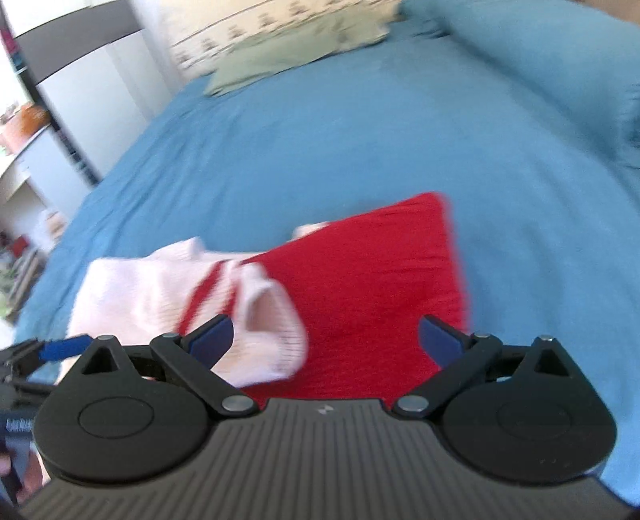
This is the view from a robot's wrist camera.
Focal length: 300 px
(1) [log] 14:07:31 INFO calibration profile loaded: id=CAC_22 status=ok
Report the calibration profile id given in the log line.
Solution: CAC_22
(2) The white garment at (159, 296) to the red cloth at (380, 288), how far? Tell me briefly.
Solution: About 22.8 cm.
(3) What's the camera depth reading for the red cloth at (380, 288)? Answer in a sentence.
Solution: The red cloth at (380, 288) sits about 21.1 cm away.
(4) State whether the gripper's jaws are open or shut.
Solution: The jaws are open.
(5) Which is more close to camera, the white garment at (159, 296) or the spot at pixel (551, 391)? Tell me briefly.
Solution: The spot at pixel (551, 391), by the look of it.
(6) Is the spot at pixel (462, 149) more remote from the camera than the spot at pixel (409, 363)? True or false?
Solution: True.
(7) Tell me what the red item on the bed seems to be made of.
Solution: It seems to be made of knitted fabric.
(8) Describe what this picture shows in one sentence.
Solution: A black gripper with blue pads is held over a bed with a blue cover, where a red knitted item and a white item are lying, with cushions and white furniture behind.
